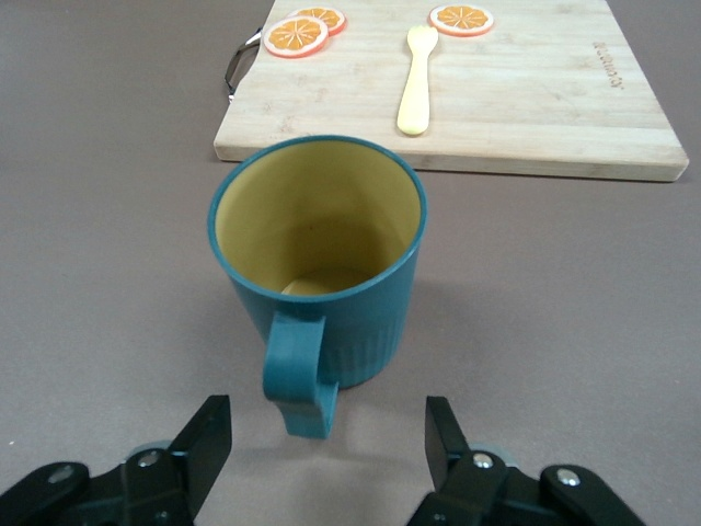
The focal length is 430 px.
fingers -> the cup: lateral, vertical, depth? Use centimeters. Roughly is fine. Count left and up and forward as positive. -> 1, 6, 9
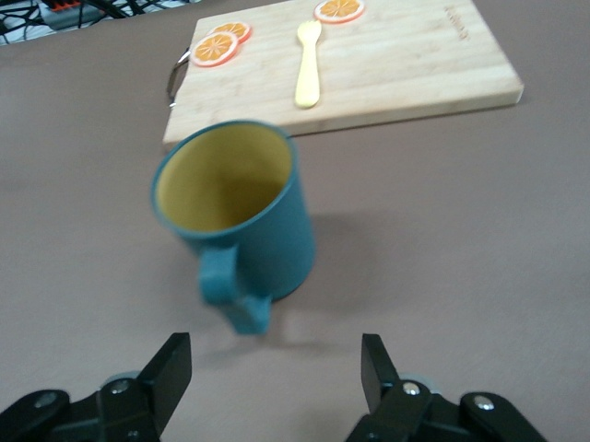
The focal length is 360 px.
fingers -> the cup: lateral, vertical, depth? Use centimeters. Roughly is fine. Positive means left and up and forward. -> 4, 6, 12
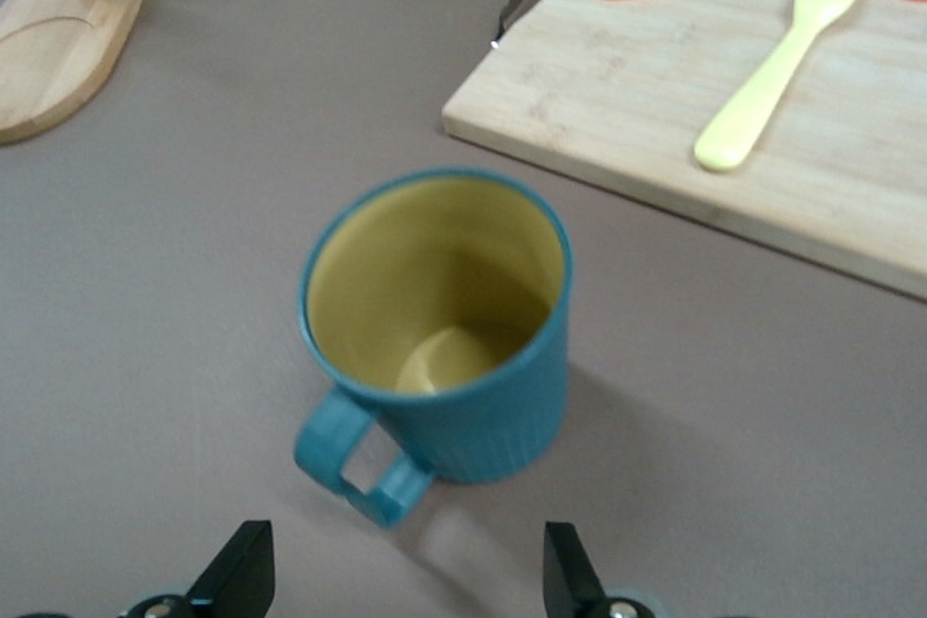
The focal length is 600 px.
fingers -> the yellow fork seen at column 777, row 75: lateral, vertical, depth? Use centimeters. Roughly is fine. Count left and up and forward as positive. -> -17, 18, 14
